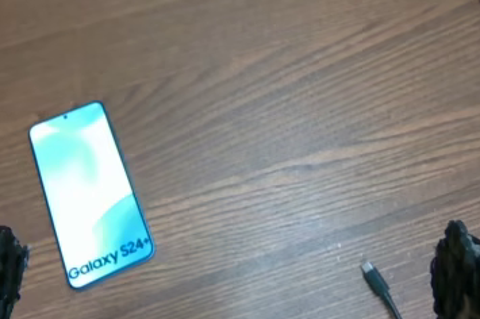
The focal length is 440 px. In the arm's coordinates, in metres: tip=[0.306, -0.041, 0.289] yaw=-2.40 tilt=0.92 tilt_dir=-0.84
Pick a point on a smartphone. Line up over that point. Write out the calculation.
Smartphone: pixel (95, 211)
Spot straight below the gripper: (224, 298)
Error right in the picture ≈ -0.114 m
Error up in the picture ≈ 0.068 m
Picture right, in the arm's axes = (cos(yaw), sin(yaw)) = (cos(-2.40), sin(-2.40)) = (-0.737, -0.675)
Picture up, in the arm's axes = (-sin(yaw), cos(yaw)) = (0.675, -0.737)
Move = error right × picture right + error up × picture up = -0.114 × (-0.737, -0.675) + 0.068 × (0.675, -0.737) = (0.130, 0.027) m
Goal = tip + move = (0.306, -0.041) + (0.130, 0.027) = (0.436, -0.014) m
Length of the move = √(0.130² + 0.027²) = 0.133 m
Already lined up (within 0.02 m)? 0.133 ≥ 0.02, so no
